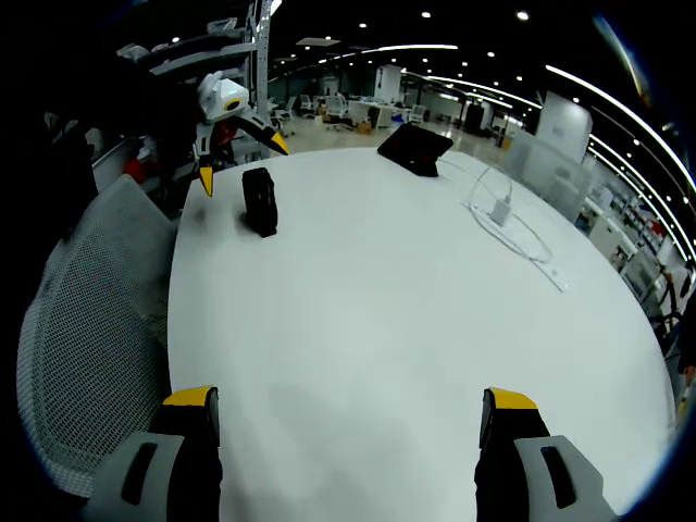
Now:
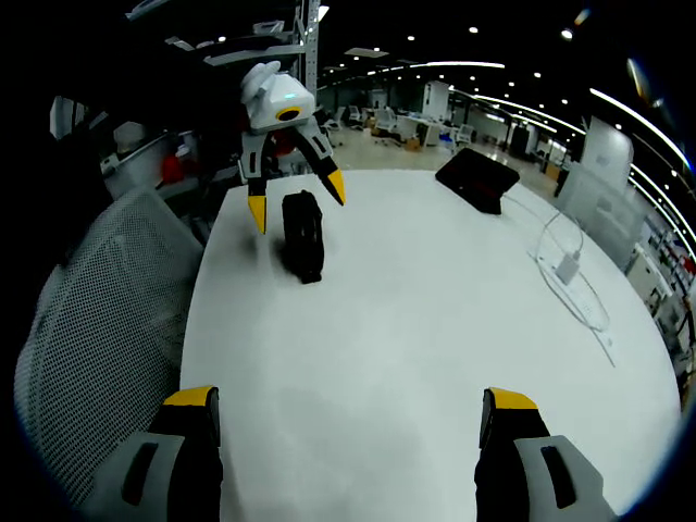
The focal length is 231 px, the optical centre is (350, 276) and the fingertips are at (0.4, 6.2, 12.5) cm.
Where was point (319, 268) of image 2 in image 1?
[274, 223]
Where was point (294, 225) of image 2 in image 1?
[252, 191]
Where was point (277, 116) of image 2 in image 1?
[225, 108]
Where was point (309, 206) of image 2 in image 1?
[263, 177]
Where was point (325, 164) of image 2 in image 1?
[267, 133]
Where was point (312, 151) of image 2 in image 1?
[254, 126]
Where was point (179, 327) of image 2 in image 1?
[162, 309]
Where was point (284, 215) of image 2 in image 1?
[243, 187]
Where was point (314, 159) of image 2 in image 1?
[257, 131]
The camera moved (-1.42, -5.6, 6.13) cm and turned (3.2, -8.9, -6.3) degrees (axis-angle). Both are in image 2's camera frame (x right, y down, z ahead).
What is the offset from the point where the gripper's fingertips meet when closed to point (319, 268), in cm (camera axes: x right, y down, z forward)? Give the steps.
In image 1: (274, 223)
Lens distortion: too large to triangulate
Estimated depth ≈ 27.0 cm
Right of the camera = (x - centre x) · depth / focal length = (319 - 350) · 27.0 / 231 = -3.6 cm
Down from the camera = (y - centre y) · depth / focal length = (268 - 276) · 27.0 / 231 = -0.9 cm
From the fingertips = (right, down, depth) - fingertips = (-3.6, -0.9, 27.0) - (0.4, 6.2, 12.5) = (-4.0, -7.1, 14.5) cm
Between the fingers? no
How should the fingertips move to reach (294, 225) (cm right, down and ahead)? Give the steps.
In image 1: (252, 191)
Lens distortion: too large to triangulate
Estimated depth ≈ 26.2 cm
Right of the camera ≈ -6.7 cm
Down from the camera ≈ -6.0 cm
From the fingertips = (right, down, depth) - fingertips = (-6.7, -6.0, 26.2) - (0.4, 6.2, 12.5) = (-7.1, -12.2, 13.7) cm
Between the fingers? no
